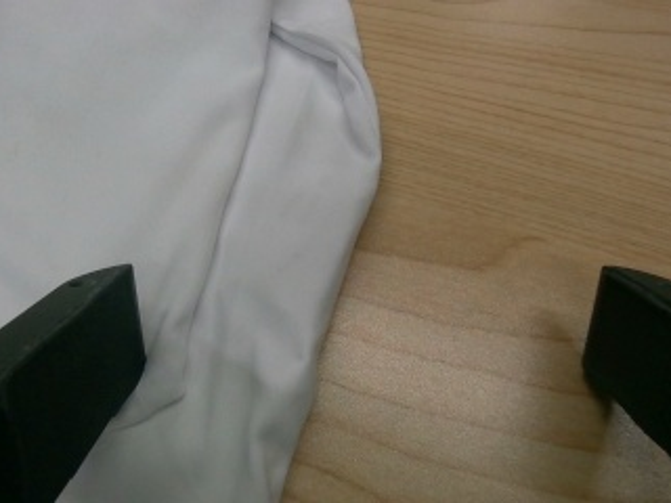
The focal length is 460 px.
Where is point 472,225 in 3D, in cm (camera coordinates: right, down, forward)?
(3.4, -0.7, 11.5)

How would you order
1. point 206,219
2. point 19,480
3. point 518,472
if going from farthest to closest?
point 206,219 → point 518,472 → point 19,480

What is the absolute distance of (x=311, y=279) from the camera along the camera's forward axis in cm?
10.3

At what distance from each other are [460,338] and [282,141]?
0.220 ft

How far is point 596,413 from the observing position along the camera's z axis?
94 millimetres

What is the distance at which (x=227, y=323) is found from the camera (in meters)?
0.10

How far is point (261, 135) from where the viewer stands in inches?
4.78

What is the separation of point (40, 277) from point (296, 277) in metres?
0.05

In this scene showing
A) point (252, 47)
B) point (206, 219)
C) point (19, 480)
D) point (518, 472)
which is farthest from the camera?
point (252, 47)

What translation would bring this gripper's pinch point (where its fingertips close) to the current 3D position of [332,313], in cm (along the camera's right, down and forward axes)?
(-0.7, 0.8, -0.9)

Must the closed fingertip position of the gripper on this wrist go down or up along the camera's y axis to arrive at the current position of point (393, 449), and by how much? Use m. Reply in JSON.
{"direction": "down", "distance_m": 0.033}

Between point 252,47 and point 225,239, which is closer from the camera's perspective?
point 225,239

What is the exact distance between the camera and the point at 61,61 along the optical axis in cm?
12.9

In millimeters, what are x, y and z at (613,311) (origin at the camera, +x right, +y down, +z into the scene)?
(47, 10, 77)

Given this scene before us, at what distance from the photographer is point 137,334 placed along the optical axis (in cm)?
8.1

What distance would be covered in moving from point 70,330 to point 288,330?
0.04m

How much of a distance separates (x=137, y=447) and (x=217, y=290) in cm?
3.6

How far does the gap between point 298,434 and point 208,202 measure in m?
0.06

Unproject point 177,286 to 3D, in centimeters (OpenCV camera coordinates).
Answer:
(-3.6, 0.8, 10.3)

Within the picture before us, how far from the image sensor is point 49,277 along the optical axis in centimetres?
9.1

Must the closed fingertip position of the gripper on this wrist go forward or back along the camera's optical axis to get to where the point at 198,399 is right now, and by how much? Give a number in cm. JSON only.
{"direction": "back", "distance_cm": 1.9}

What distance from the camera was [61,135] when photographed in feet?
0.39

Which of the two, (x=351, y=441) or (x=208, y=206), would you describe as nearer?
(x=351, y=441)

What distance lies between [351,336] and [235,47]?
3.53 inches

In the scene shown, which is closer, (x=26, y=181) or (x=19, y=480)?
(x=19, y=480)

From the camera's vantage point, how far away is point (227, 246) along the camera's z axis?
0.353 feet

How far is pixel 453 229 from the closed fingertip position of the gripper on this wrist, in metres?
0.03
